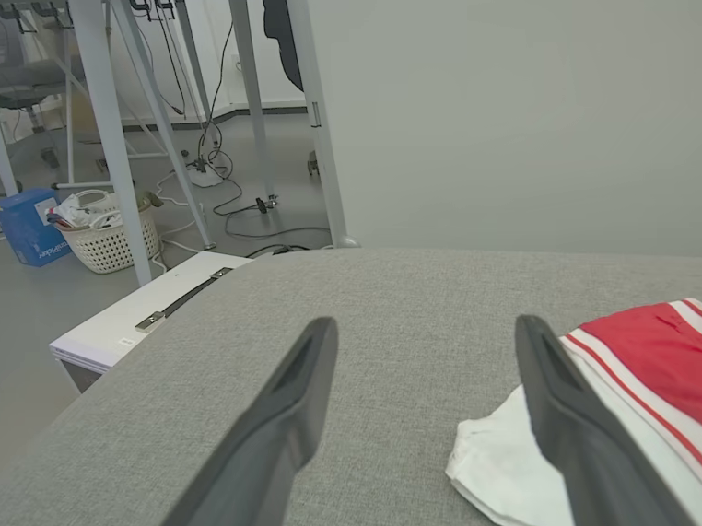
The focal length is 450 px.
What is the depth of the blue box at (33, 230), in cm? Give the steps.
Physical size ≈ 21.4 cm
Endpoints: (20, 192), (45, 263)
Size in the image = sqrt((45 - 20)^2 + (263 - 192)^2) = 75 px
Depth = focal length * physical size / size in the image = 450 * 21.4 / 75 = 128.4 cm
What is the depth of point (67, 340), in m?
0.697
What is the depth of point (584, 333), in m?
0.277
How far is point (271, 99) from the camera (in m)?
2.816
